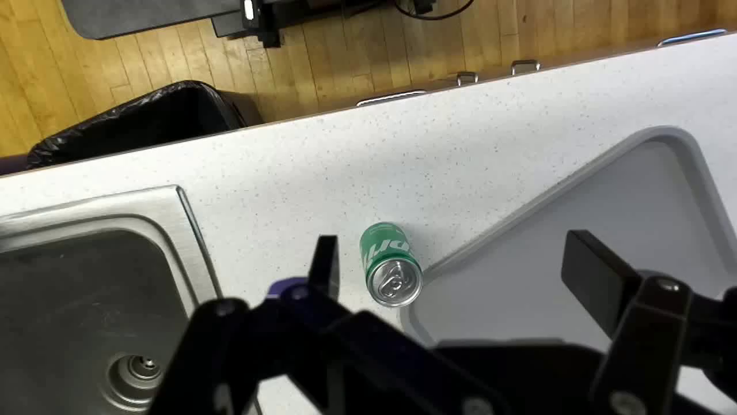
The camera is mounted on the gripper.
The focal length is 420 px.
The green can near (388, 259) sits 42 cm from the camera.
From the green can near (388, 259) to the surface at (111, 347) it is 42 cm.
Depth comparison of the surface at (56, 384) and the surface at (302, 95): the farther is the surface at (302, 95).
